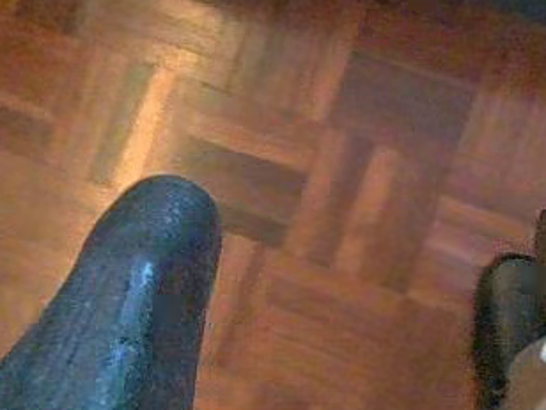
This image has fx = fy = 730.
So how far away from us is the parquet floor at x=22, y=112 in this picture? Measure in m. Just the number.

0.72

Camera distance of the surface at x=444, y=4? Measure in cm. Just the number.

67

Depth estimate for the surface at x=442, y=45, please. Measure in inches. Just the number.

26

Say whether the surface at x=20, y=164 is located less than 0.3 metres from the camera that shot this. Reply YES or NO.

NO.

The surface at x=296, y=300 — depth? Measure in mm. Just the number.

694

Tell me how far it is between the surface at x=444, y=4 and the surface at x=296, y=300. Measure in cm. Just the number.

32

